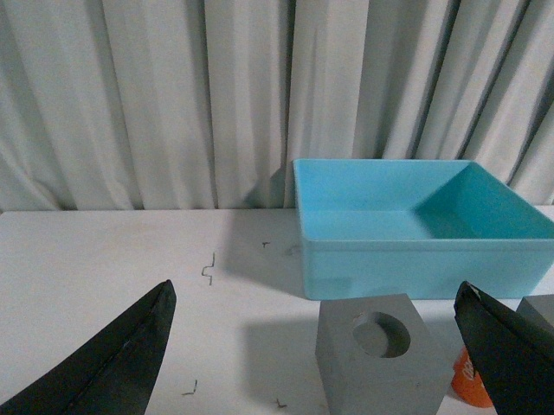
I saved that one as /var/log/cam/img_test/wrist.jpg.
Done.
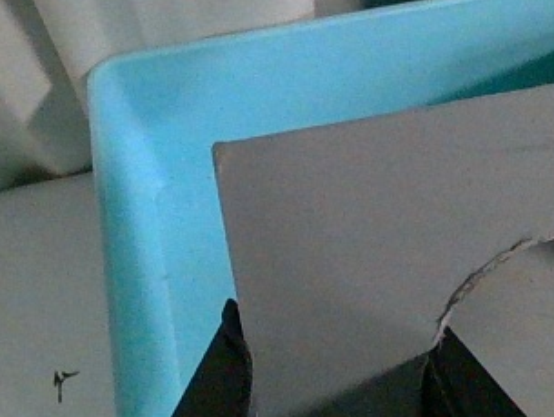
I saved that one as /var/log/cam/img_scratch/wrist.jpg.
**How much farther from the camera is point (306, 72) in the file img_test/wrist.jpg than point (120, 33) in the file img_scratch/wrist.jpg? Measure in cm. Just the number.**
20.6

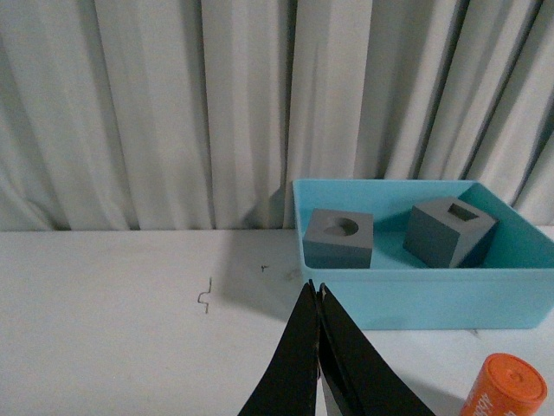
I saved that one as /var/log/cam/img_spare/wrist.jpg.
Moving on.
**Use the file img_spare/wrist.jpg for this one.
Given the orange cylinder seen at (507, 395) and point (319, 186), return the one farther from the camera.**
point (319, 186)

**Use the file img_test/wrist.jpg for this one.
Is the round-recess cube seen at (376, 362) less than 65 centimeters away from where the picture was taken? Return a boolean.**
true

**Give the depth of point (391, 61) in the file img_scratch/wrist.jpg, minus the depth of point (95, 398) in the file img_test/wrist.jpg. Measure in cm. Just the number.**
27.6

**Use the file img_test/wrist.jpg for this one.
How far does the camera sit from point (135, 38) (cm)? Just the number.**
46.2

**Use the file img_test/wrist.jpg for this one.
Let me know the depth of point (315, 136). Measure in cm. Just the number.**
55.7

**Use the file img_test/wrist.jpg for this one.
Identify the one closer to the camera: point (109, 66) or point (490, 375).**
point (490, 375)

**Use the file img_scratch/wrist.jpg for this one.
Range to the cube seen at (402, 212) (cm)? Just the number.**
9.3

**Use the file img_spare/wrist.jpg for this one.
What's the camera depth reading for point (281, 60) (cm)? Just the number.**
47.3

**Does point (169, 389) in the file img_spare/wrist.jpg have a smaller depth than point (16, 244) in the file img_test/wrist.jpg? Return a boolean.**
true

